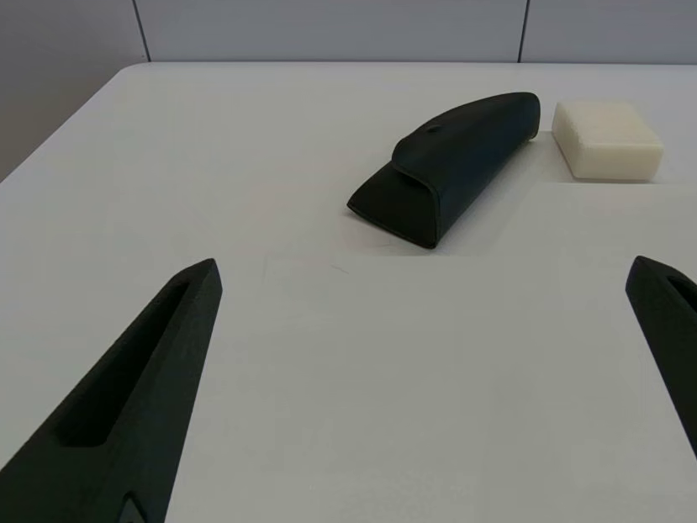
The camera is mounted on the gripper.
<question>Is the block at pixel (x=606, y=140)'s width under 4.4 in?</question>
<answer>yes</answer>
